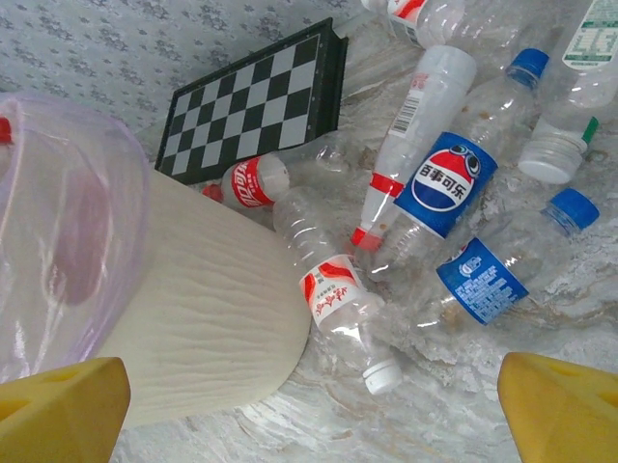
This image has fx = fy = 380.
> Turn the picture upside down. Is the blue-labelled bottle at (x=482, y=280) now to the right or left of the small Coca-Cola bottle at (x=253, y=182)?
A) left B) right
A
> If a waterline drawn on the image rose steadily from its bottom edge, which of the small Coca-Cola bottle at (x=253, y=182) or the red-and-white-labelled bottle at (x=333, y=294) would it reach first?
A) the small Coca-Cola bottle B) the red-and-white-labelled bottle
B
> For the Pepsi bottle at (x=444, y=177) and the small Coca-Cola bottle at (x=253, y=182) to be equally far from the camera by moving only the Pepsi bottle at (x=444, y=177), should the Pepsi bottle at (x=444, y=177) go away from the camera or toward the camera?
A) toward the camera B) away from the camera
B
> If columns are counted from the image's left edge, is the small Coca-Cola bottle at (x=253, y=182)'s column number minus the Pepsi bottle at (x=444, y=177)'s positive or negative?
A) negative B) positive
A
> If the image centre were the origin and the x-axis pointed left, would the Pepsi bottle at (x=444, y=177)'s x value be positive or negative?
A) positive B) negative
B
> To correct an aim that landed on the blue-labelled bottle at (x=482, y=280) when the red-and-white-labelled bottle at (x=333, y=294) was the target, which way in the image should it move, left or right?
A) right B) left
B
